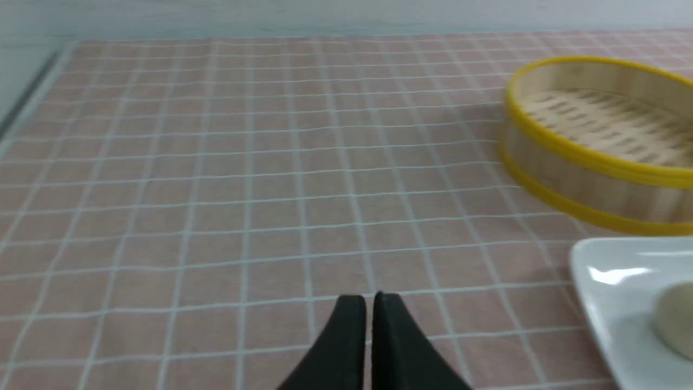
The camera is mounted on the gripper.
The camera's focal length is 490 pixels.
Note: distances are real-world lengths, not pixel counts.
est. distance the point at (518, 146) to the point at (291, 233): 221 mm
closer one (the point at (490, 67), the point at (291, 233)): the point at (291, 233)
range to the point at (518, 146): 449 mm
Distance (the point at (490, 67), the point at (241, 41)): 364 mm
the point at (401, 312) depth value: 102 mm
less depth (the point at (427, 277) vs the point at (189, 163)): the point at (427, 277)
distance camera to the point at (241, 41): 729 mm
